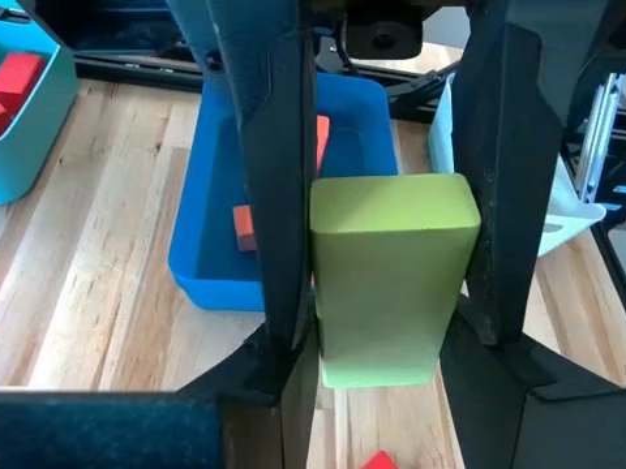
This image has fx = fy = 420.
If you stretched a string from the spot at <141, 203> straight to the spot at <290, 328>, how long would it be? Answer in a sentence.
The segment joining the spot at <141, 203> and the spot at <290, 328> has a length of 371 mm.
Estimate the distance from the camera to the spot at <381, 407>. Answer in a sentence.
From the lens, the spot at <381, 407> is about 334 mm away.
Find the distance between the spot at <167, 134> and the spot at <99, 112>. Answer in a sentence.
Measured point to point, the spot at <167, 134> and the spot at <99, 112> are 76 mm apart.
